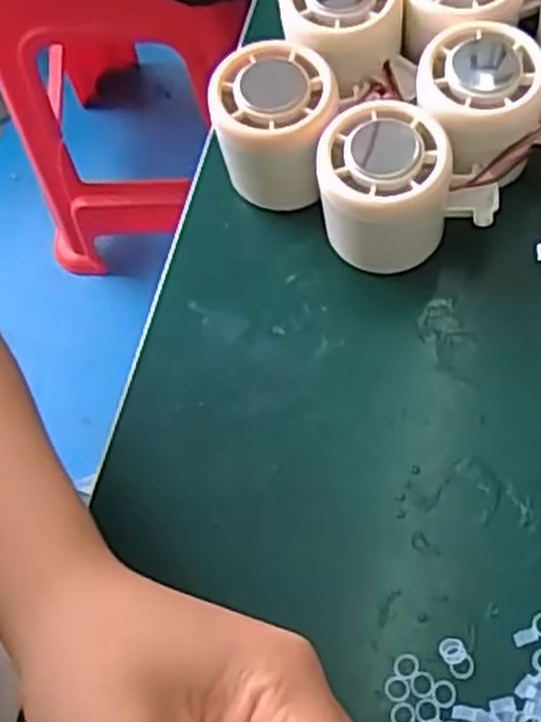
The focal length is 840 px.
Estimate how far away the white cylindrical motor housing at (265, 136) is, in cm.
38.1
